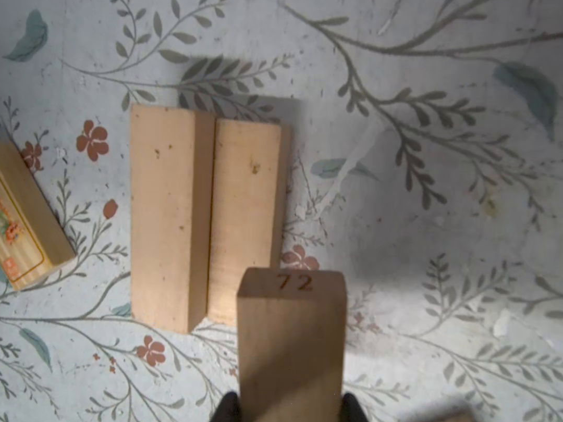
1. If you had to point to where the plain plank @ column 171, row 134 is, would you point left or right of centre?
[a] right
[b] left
[b]
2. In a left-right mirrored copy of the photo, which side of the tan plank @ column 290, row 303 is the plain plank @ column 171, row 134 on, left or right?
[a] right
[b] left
[a]
